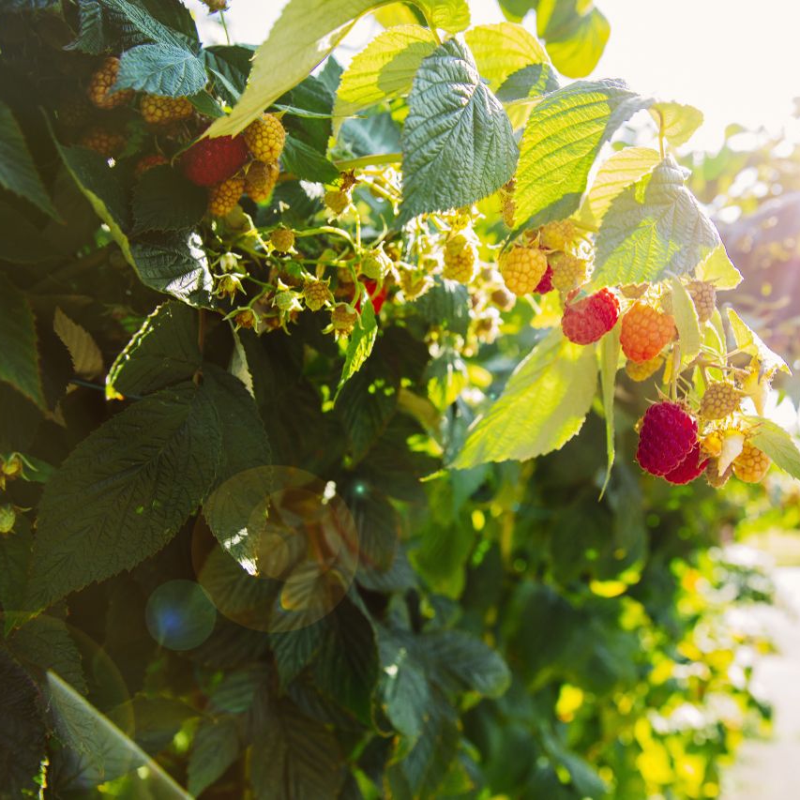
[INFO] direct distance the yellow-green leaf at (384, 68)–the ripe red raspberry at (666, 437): 14.1 cm
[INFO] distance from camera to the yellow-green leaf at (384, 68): 29.3 cm
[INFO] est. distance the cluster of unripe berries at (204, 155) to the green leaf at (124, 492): 10.2 cm
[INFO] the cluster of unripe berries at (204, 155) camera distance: 29.8 cm
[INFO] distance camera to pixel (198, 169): 29.8 cm
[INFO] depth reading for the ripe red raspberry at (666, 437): 31.6 cm
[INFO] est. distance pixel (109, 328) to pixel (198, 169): 7.8 cm
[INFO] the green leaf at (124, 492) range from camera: 28.3 cm
